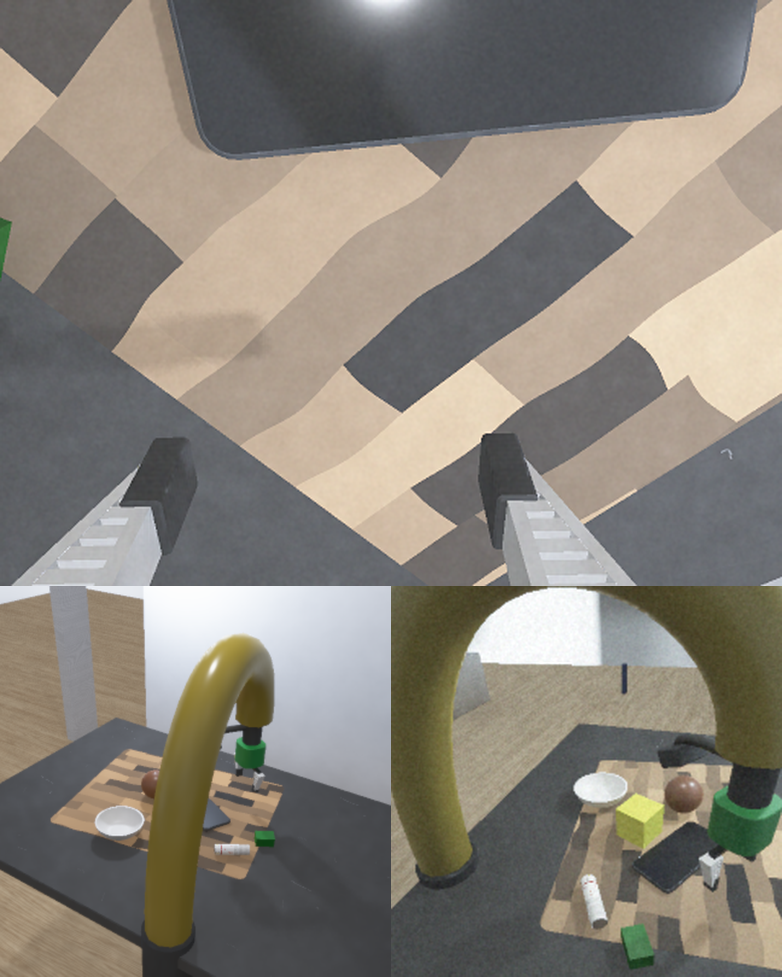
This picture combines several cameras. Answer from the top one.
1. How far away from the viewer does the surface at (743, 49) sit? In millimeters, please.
151 millimeters
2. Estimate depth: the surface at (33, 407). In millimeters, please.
206 millimeters
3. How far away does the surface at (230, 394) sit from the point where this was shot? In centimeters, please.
20.4 centimeters
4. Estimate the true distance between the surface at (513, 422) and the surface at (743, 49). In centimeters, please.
13.4 centimeters
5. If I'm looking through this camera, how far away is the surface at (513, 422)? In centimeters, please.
21.1 centimeters
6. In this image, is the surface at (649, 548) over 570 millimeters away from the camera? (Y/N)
N
